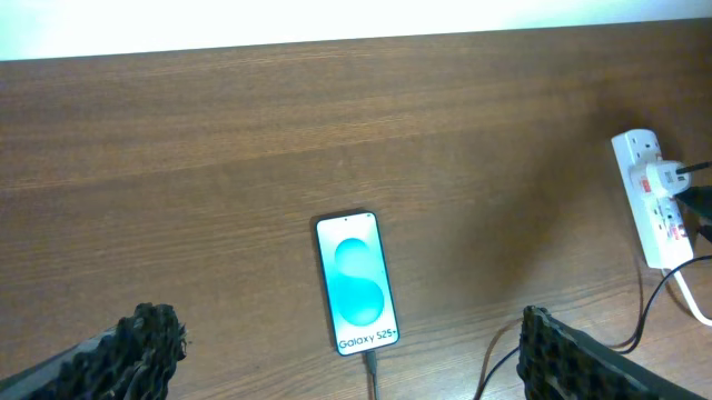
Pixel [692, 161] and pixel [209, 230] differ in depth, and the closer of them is pixel [209, 230].
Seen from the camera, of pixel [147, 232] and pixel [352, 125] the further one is pixel [352, 125].
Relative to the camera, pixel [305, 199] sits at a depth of 439 millimetres.
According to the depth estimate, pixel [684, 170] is 495 millimetres from the camera.
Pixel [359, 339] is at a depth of 414 millimetres.
